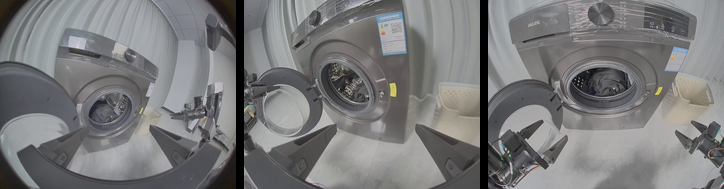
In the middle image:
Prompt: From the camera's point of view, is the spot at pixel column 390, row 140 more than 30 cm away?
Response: Yes.

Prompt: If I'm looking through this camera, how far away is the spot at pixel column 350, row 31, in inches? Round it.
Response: ~8 in.

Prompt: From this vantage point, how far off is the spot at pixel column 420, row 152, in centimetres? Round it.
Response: ~42 cm.

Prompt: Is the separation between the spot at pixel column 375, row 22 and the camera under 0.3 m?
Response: Yes.

